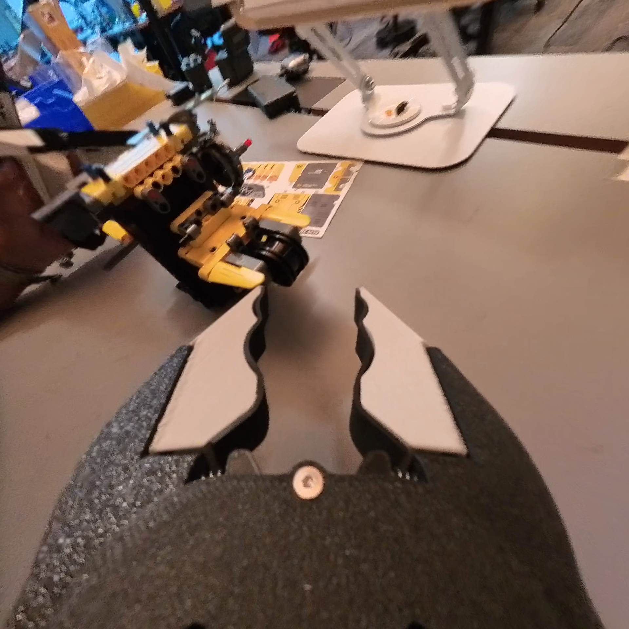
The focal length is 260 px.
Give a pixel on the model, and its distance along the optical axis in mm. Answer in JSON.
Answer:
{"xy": [190, 218], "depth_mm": 169}

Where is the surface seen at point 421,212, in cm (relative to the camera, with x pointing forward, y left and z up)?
(24.0, -9.7, 9.3)

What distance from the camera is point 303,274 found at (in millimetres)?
240

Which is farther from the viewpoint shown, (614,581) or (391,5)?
(391,5)

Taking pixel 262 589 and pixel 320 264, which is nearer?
pixel 262 589

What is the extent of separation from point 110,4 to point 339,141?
5003mm

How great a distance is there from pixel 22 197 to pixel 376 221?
35.1 centimetres

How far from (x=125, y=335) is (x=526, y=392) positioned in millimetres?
325

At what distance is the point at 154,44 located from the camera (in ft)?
9.680

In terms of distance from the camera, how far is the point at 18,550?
17.6 centimetres

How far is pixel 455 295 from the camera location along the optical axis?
0.617 feet

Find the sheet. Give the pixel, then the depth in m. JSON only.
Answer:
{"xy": [316, 183], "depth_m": 0.309}

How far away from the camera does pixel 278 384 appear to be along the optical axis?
18.9cm

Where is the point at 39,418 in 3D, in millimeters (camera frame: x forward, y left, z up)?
(233, 243, -92)

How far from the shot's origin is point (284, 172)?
1.121ft

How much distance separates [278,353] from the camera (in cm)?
20.3

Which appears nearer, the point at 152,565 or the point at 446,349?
the point at 152,565

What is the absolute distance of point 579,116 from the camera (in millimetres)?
249

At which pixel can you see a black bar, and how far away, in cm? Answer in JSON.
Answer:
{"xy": [85, 138], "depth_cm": 27.8}

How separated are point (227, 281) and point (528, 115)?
34.7 centimetres
